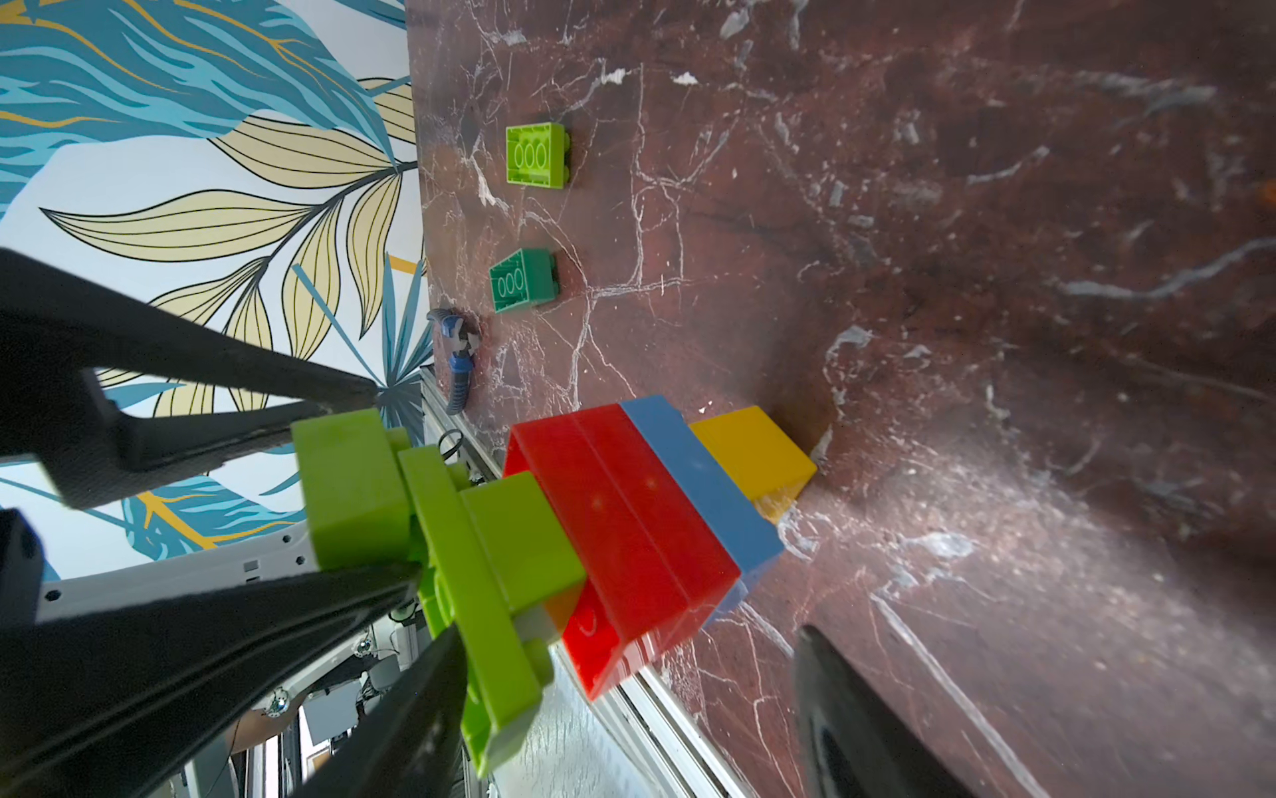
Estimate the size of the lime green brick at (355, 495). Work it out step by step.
Physical size ≈ 3.6 cm
Endpoints: (341, 414), (367, 564)
Size in pixels = √((367 - 341)² + (564 - 414)²) = 152 px
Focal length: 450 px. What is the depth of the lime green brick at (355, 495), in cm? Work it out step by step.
Depth = focal length × physical size / size in pixels = 450 × 3.6 / 152 = 10.7 cm
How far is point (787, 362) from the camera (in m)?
0.168
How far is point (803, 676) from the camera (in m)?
0.091
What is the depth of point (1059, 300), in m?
0.106
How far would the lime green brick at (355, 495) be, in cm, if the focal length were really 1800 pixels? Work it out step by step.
Depth = focal length × physical size / size in pixels = 1800 × 3.6 / 152 = 42.6 cm
